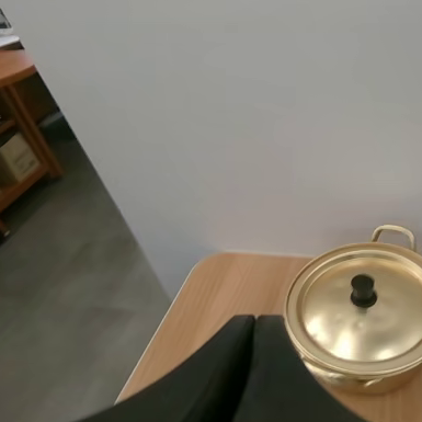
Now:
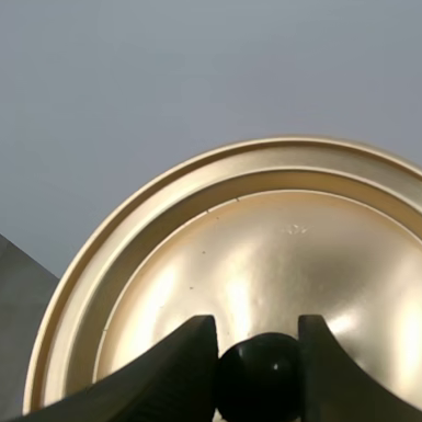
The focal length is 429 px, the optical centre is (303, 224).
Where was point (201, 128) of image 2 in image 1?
[284, 69]
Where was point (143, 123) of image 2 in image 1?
[238, 61]
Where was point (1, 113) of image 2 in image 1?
[132, 45]
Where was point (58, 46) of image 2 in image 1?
out of view
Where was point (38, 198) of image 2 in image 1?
[137, 134]
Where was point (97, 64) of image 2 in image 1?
[215, 2]
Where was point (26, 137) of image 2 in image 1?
[144, 69]
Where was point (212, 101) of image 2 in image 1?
[297, 43]
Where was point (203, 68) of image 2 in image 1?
[295, 10]
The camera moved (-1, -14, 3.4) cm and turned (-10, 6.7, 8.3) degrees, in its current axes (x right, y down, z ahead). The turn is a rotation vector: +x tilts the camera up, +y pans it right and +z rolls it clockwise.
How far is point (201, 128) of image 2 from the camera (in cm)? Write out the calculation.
Match in image 1: (284, 69)
Lens distortion: small
Without the rotation = (284, 69) rotated by (10, -6.7, -8.3) degrees = (199, -17)
Parallax in y = -17 - 128 = -145 px
Pixels from centre = -17 - 224 = -241 px
Depth = (focal length * move down - pixels from centre * move ahead) / parallax = (429 * (-14) - (-241) * 3.4) / (-145) = (-6006 - (-819.4)) / (-145) = -5186.6 / (-145) = 35.8 cm
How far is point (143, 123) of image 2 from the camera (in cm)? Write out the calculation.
Match in image 1: (238, 61)
Lens distortion: small
Without the rotation = (238, 61) rotated by (10, -6.7, -8.3) degrees = (146, -21)
Parallax in y = -21 - 123 = -144 px
Pixels from centre = -21 - 224 = -245 px
Depth = (focal length * move down - pixels from centre * move ahead) / parallax = (429 * (-14) - (-245) * 3.4) / (-144) = (-6006 - (-833)) / (-144) = -5173 / (-144) = 35.9 cm
